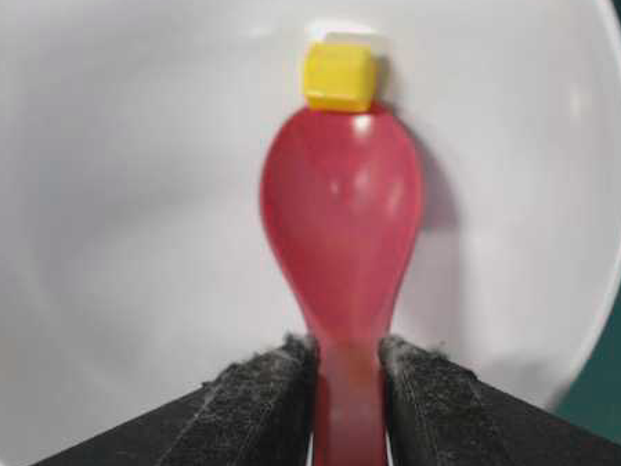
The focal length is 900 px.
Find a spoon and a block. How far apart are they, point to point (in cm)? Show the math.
Spoon: at (340, 190), depth ≈ 20.6 cm
Block: at (338, 69), depth ≈ 20.6 cm
Difference across the image ≈ 2.8 cm
Depth difference = 20.6 - 20.6 = 0.0 cm
Total distance = √(difference across the image² + depth difference²) = √(2.8² + 0.0²) = 2.8 cm
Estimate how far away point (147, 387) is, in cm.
21.4
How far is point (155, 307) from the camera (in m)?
0.223
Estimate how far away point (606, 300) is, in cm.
16.3
